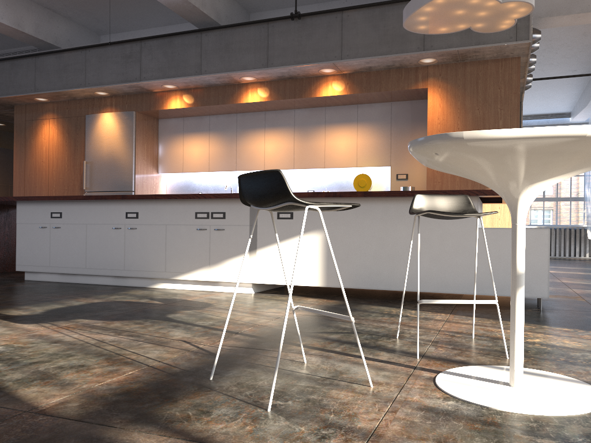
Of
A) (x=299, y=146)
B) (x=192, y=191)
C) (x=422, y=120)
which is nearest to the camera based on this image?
(x=422, y=120)

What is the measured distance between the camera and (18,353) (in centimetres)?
245

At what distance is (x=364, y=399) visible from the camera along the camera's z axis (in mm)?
1847

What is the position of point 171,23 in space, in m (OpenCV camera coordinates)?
(-2.38, -3.40, 8.33)

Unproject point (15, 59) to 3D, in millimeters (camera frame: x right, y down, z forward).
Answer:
(-4743, -2726, 8023)

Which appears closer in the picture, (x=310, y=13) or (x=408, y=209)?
(x=408, y=209)

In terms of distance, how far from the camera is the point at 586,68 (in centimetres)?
1028

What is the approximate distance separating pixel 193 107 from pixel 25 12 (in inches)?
109

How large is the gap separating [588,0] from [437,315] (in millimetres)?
4937

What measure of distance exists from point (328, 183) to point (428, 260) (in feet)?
11.8

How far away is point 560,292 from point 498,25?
2.83m

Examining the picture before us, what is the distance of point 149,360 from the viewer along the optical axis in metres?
2.36

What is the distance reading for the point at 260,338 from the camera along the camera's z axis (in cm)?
288

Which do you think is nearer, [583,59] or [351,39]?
[351,39]

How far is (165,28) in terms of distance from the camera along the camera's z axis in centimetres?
841

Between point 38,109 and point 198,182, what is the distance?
2.99m

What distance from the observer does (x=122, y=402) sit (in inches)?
69.9

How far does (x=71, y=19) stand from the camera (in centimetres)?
822

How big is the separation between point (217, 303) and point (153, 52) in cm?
457

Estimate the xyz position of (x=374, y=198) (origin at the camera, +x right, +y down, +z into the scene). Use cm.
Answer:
(50, -30, 448)

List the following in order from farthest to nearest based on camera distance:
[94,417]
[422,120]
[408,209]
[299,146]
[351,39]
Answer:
[299,146], [422,120], [351,39], [408,209], [94,417]

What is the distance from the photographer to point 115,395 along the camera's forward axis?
1.85 meters
